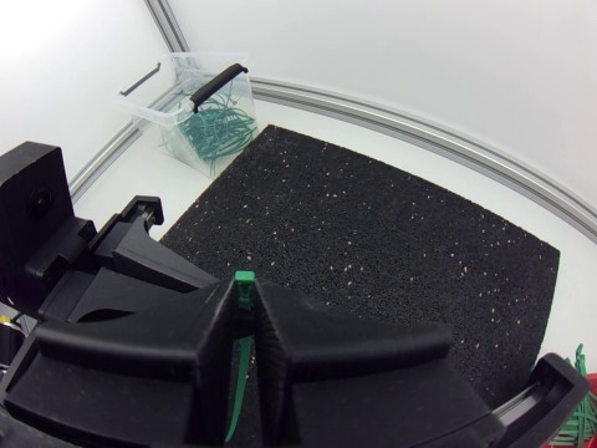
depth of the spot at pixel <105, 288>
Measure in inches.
Maybe 3.6 in.
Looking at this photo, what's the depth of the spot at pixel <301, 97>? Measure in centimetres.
Around 55.5 cm.
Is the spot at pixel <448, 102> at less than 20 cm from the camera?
no
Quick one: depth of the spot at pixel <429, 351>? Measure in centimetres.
Looks like 4.2 cm.
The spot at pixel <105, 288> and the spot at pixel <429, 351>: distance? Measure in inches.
I'd say 4.4 in.
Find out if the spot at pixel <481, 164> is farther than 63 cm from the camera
no
